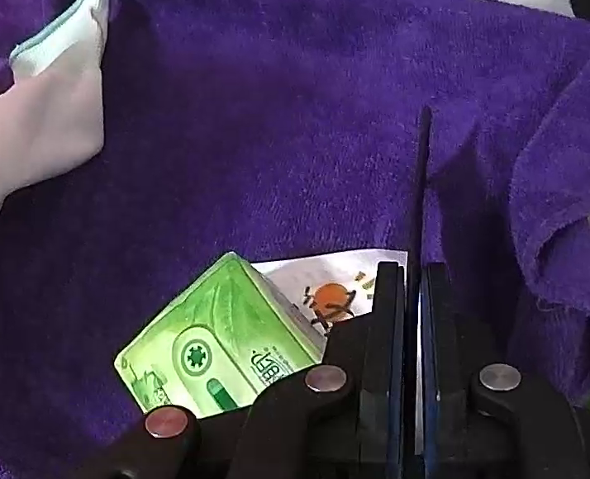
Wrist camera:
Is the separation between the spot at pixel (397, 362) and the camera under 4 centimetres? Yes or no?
no
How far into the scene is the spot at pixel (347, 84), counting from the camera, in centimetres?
about 18.1 centimetres
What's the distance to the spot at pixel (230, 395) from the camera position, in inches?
about 4.9 inches
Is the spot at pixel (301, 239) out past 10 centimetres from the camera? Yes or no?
yes
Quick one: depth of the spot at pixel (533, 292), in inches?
about 4.4 inches
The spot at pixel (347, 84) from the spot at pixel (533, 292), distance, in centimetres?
about 10.6 centimetres
